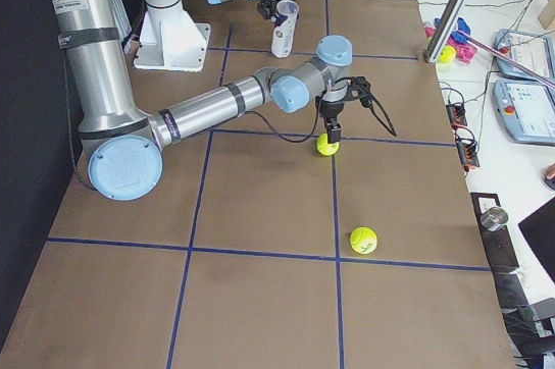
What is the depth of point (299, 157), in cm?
119.1
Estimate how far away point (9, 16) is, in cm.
92.1
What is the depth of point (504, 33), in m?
1.655
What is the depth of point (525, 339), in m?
0.975
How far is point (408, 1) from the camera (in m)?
1.655
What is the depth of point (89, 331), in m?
0.907
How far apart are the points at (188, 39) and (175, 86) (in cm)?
19.7
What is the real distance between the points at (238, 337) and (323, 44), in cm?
70.7
